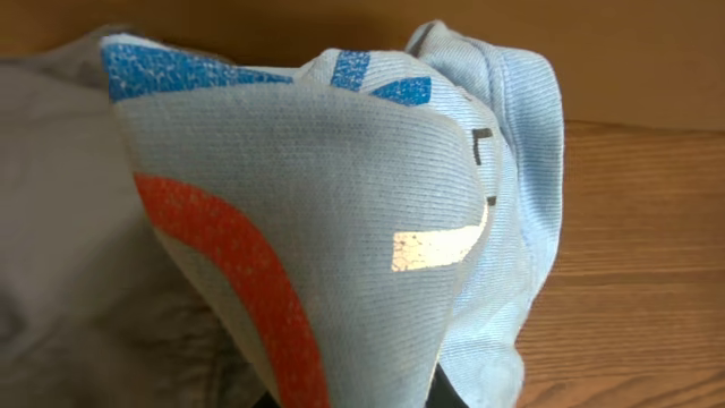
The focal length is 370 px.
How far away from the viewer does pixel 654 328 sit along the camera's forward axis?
0.35 m

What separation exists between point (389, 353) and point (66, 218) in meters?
0.22

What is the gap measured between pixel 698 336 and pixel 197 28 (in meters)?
0.52

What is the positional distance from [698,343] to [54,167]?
1.800 ft

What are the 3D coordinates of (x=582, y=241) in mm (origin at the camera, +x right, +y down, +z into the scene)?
(217, 37, 363)

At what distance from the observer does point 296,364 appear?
62 millimetres

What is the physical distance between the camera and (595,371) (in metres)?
0.33

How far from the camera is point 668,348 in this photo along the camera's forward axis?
0.35 m

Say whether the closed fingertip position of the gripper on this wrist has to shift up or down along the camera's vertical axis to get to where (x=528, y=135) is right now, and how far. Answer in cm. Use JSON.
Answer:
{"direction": "up", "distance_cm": 5.8}

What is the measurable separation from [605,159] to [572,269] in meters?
0.13

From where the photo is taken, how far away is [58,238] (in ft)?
0.65

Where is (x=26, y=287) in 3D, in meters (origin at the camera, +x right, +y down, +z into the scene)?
(-0.178, 0.043, 0.192)

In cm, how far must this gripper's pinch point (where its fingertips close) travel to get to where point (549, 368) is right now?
30.2

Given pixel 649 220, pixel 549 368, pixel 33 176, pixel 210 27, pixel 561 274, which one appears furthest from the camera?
pixel 649 220

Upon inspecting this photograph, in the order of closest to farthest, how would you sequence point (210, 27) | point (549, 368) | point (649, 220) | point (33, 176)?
point (33, 176), point (210, 27), point (549, 368), point (649, 220)

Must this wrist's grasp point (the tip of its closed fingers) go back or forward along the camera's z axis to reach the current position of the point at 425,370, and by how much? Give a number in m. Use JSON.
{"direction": "back", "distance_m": 0.030}

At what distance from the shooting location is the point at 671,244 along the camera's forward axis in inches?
15.08

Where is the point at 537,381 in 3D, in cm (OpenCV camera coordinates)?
(15.1, 15.3, 31.7)

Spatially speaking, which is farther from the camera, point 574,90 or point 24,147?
point 574,90

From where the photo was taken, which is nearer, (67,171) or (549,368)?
(67,171)

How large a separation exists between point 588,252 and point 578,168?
0.291 feet

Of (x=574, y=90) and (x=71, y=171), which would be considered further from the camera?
(x=574, y=90)

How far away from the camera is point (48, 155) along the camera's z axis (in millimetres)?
204

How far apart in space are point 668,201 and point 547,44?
0.27m

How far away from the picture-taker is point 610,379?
33.1cm

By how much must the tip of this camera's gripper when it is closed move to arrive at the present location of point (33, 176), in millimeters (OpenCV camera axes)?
(-181, -50, 105)

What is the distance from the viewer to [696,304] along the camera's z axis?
1.214 ft
